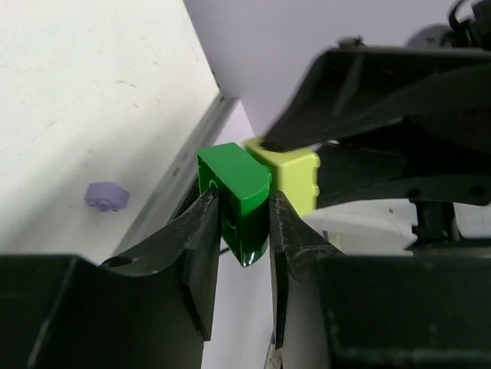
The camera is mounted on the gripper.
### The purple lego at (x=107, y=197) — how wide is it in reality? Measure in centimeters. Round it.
It measures about 4 cm.

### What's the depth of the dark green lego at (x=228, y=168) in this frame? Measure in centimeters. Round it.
Depth: 14 cm.

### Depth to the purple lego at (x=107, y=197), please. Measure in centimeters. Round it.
I'd estimate 37 cm.

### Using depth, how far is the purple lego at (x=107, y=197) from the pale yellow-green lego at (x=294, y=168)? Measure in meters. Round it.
~0.28 m

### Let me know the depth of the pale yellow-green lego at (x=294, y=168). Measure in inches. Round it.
6 in or so.

